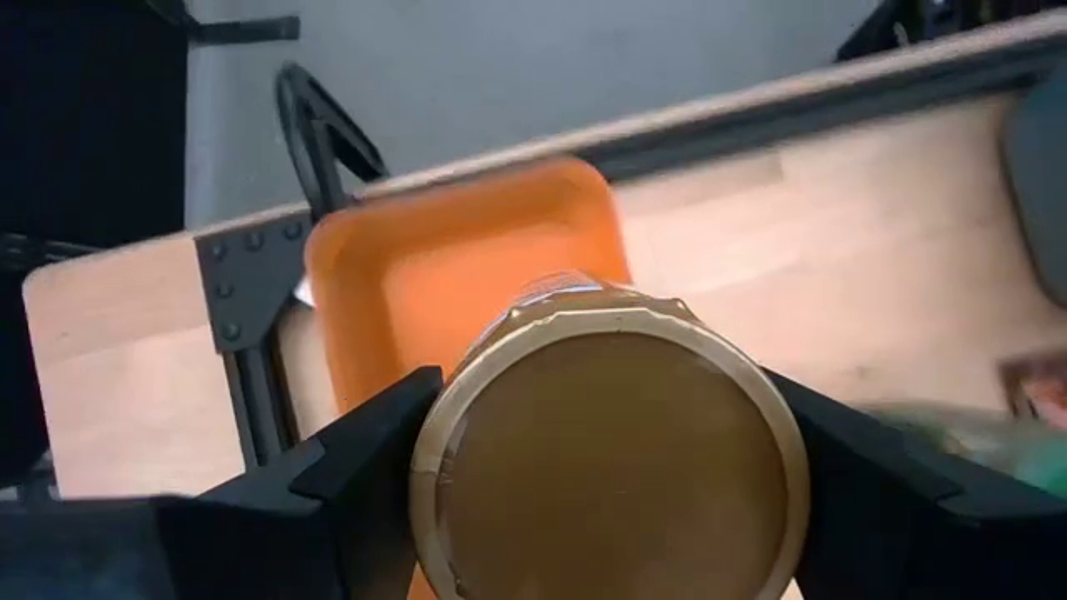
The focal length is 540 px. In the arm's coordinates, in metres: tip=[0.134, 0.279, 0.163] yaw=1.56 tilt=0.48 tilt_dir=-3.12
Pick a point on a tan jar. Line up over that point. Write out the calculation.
Tan jar: at (609, 467)
Where the gripper would land: (587, 399)
Error right in the picture ≈ 0.001 m
Error up in the picture ≈ -0.009 m
Picture right, in the arm's axes = (cos(yaw), sin(yaw)) = (cos(1.56), sin(1.56)) = (0.011, 1.000)
Picture up, in the arm's axes = (-sin(yaw), cos(yaw)) = (-1.000, 0.011)
Move = error right × picture right + error up × picture up = 0.001 × (0.011, 1.000) + (-0.009) × (-1.000, 0.011) = (0.009, 0.001) m
Goal = tip + move = (0.134, 0.279) + (0.009, 0.001) = (0.143, 0.280) m
Length of the move = √(0.009² + 0.001²) = 0.009 m
Lined up already (within 0.02 m)? 0.009 < 0.02, so yes
